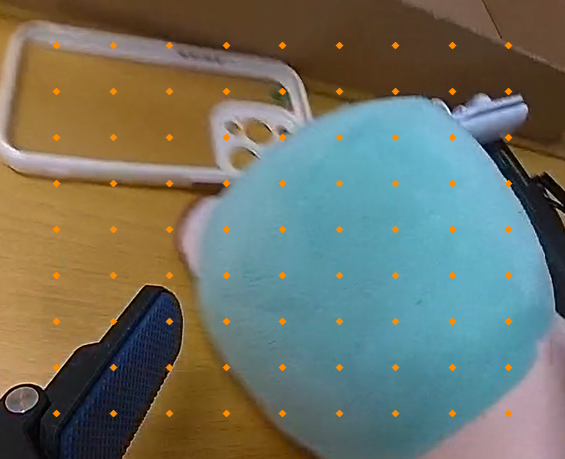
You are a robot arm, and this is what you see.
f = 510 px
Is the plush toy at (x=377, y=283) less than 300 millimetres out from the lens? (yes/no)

yes

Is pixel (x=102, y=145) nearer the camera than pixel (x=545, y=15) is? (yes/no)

yes

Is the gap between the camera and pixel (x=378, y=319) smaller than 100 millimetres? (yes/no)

no

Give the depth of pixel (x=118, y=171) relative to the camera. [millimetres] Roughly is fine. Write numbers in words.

one hundred ninety-eight millimetres

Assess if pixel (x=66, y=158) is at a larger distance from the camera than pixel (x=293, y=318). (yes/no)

yes

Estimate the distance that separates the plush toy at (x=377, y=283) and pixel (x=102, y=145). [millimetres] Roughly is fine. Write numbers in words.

one hundred thirty-six millimetres

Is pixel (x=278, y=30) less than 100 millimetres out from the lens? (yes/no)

no

